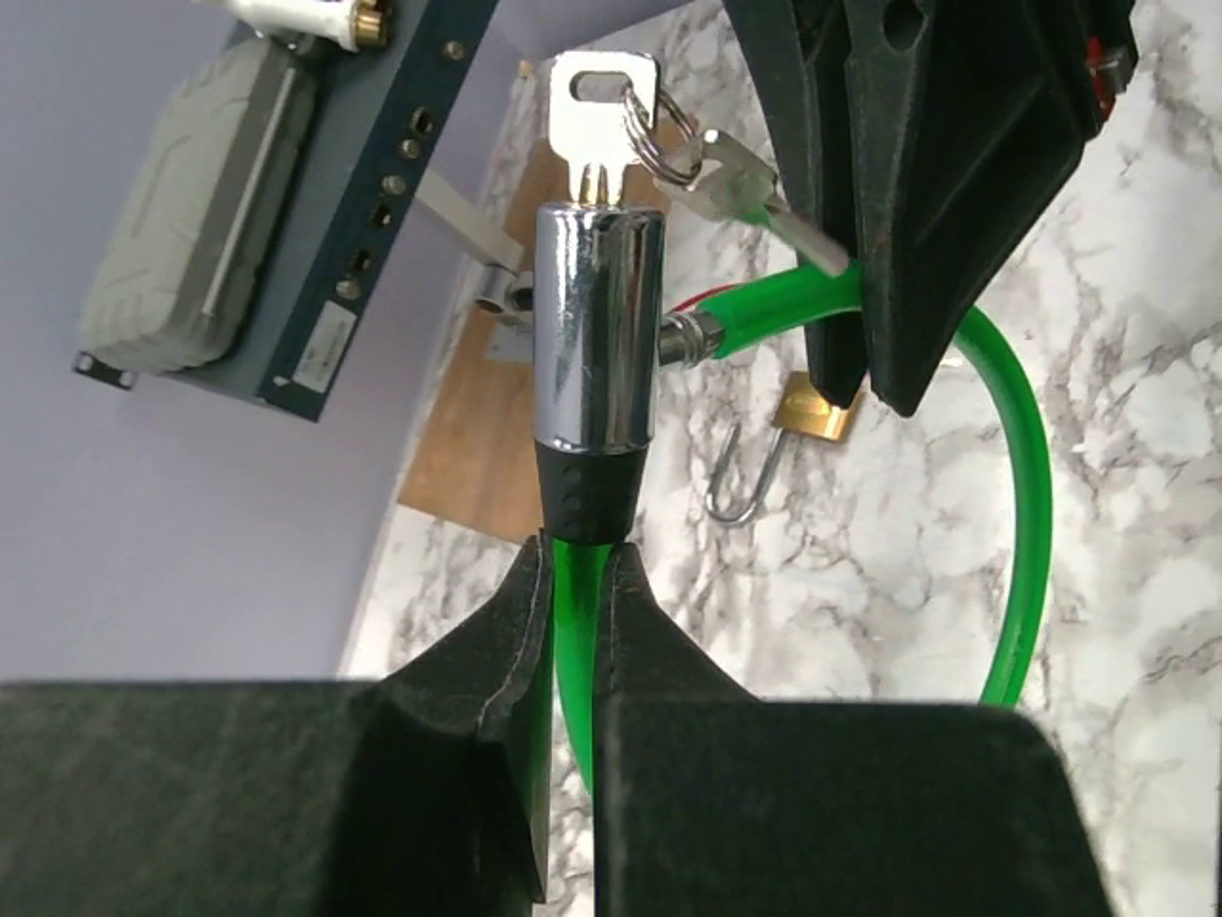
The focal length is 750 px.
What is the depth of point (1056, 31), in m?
0.158
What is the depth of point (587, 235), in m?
0.113
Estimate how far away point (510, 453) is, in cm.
71.2
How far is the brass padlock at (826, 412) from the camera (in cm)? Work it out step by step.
Actual size ≈ 5.4 cm
Edges: (783, 397), (851, 422)
Apparent size = sqrt((851 - 783)^2 + (422 - 397)^2) = 72 px
Distance from the camera = focal length * actual size / apparent size = 750 * 5.4 / 72 = 56.3 cm
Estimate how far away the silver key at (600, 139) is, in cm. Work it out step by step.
Actual size ≈ 2.1 cm
Edges: (598, 202), (605, 52)
Apparent size = sqrt((605 - 598)^2 + (202 - 52)^2) = 150 px
Distance from the camera = focal length * actual size / apparent size = 750 * 2.1 / 150 = 10.5 cm
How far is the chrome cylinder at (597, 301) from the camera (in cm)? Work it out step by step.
Actual size ≈ 3.9 cm
Edges: (592, 454), (601, 209)
Apparent size = sqrt((601 - 592)^2 + (454 - 209)^2) = 245 px
Distance from the camera = focal length * actual size / apparent size = 750 * 3.9 / 245 = 11.9 cm
